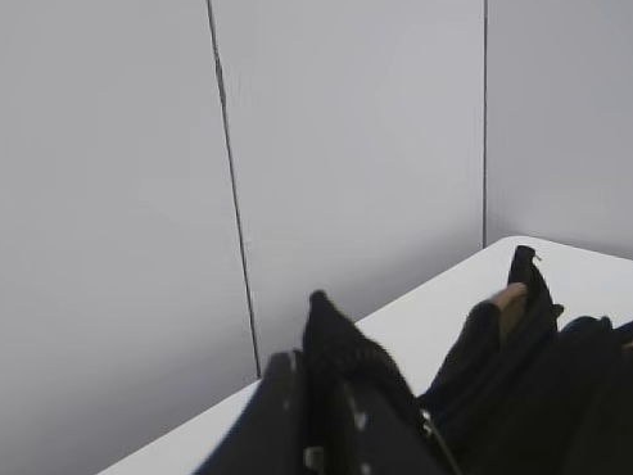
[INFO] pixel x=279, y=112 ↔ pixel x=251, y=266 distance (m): 0.164
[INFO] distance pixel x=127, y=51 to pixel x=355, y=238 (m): 0.356
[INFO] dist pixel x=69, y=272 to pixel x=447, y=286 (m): 0.408
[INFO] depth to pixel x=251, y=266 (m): 0.666
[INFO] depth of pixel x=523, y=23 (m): 0.815
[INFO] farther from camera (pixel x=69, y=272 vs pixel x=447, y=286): pixel x=447, y=286
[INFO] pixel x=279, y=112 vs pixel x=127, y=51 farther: pixel x=279, y=112
